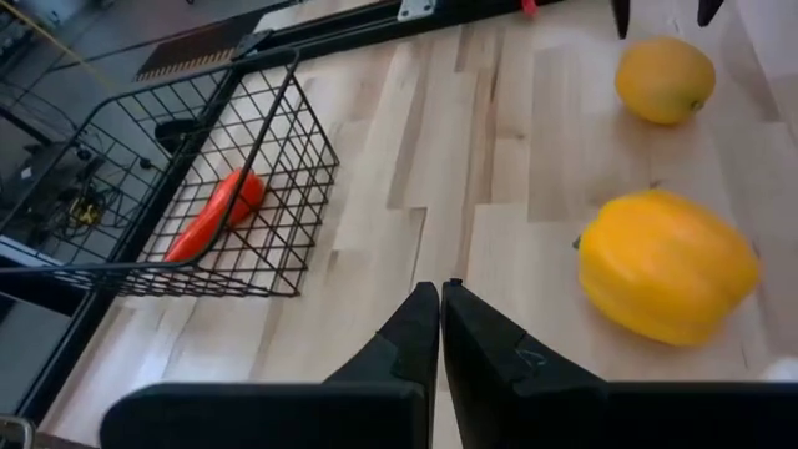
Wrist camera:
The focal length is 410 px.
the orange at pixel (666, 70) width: 0.067 metres
